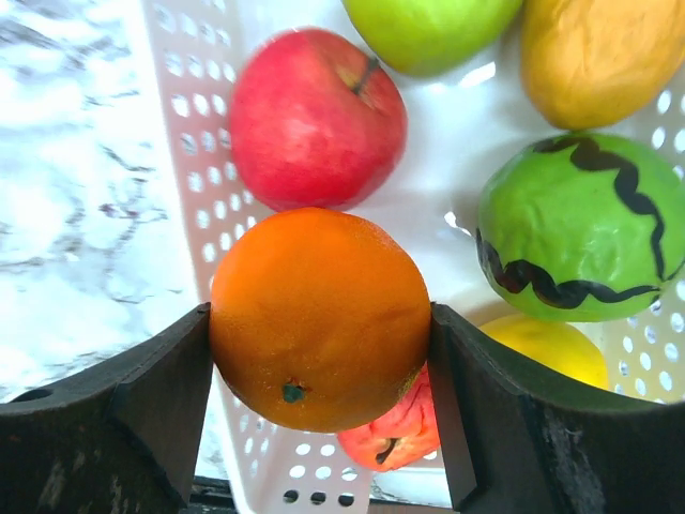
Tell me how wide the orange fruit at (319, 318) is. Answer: Close to 66 mm.
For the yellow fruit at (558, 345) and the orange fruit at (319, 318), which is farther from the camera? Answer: The farther one is the yellow fruit.
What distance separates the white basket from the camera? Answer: Approximately 166 mm.
